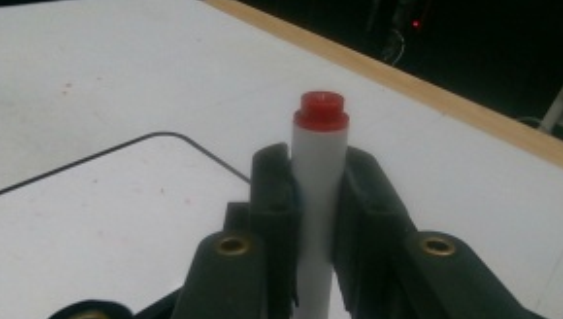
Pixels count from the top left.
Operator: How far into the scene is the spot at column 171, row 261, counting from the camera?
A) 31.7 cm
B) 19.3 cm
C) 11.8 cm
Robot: B) 19.3 cm
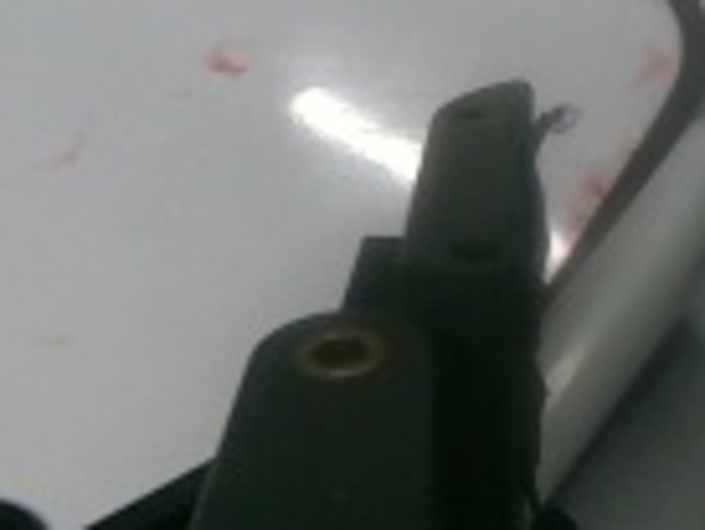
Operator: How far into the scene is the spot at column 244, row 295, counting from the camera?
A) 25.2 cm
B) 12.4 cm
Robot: B) 12.4 cm
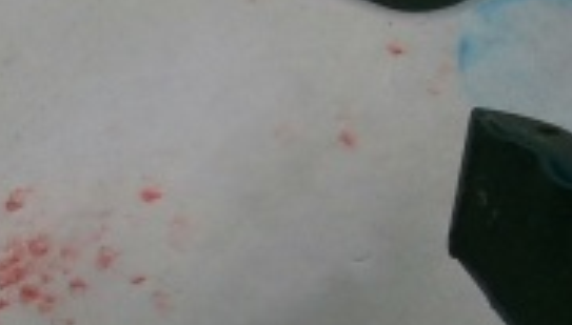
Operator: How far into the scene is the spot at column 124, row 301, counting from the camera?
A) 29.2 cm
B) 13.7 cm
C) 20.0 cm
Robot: B) 13.7 cm
